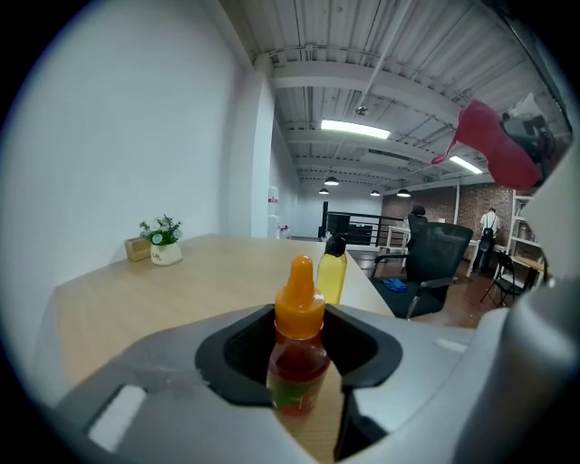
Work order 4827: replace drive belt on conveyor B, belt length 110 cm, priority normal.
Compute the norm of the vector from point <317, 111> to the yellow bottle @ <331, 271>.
298 cm
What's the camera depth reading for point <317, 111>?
201 cm
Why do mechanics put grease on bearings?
Grease reduces friction and wear between the moving parts.
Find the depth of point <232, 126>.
102 cm
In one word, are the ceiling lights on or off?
On
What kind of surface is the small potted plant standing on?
It is standing on a light wooden tabletop.
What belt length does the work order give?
110 cm
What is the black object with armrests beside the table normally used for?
Sitting on
